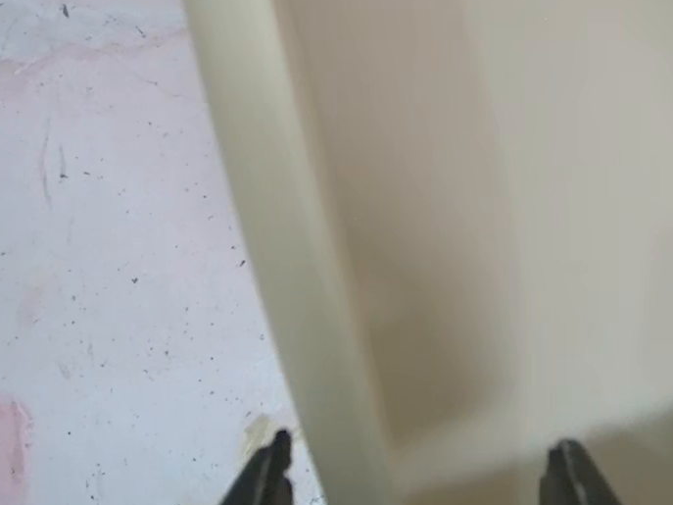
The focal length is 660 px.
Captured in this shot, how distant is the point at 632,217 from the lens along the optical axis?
141mm

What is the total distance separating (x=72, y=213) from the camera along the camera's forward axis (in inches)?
13.38

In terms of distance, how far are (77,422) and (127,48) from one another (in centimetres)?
16.8

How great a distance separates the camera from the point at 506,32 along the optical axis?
0.434 ft

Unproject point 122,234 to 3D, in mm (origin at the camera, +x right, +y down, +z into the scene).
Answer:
(-102, -11, 341)

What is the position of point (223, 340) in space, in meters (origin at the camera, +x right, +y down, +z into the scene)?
(-0.053, 0.036, 0.346)

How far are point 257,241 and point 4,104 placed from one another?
311mm

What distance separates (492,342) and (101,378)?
25.1 cm

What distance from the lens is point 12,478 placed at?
0.349 metres

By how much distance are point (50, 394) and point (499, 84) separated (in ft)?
0.932

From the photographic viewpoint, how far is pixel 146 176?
1.113 ft

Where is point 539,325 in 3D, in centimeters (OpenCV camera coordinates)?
(4.4, 1.4, 14.3)

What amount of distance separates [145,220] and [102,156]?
0.036 metres

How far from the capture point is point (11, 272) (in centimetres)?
34.1

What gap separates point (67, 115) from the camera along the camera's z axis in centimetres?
33.6

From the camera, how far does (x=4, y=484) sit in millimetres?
349

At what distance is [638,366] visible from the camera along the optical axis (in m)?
0.146

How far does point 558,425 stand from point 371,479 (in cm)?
8.2
